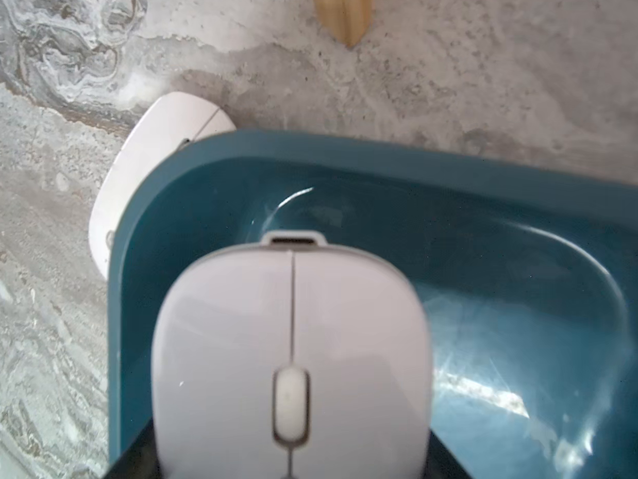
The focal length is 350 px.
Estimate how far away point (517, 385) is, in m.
0.122
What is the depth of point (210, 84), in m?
0.145
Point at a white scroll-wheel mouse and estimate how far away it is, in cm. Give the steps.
Position in the image: (292, 372)
Edge pixels: (152, 385), (431, 385)
Size in the image = 431 - 152 = 279 px
Actual size ≈ 5.2 cm
Depth = focal length * actual size / size in the image = 350 * 5.2 / 279 = 6.5 cm
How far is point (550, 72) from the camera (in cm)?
10.2
